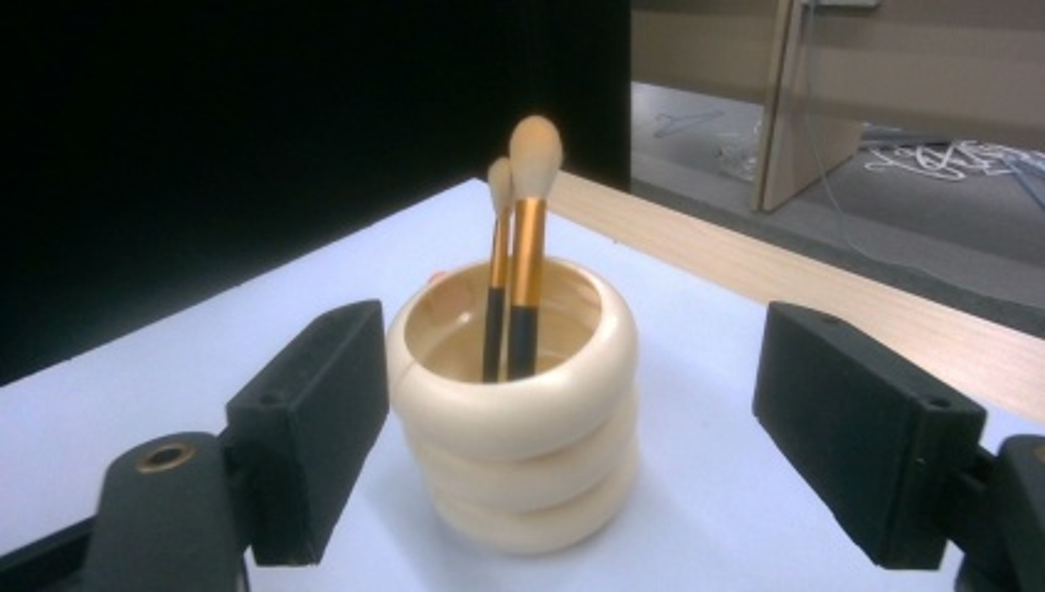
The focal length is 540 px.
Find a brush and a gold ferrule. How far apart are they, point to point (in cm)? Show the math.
Brush: at (536, 146), depth ≈ 22.2 cm
Gold ferrule: at (531, 205), depth ≈ 22.3 cm
Offset across the image ≈ 2.4 cm
Depth offset = 22.3 - 22.2 = 0.1 cm
Total distance = sqrt(offset across the image^2 + depth offset^2) = sqrt(2.4^2 + 0.1^2) = 2.4 cm
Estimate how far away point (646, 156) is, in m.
2.099
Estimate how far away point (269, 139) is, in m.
0.447
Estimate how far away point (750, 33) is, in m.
1.378
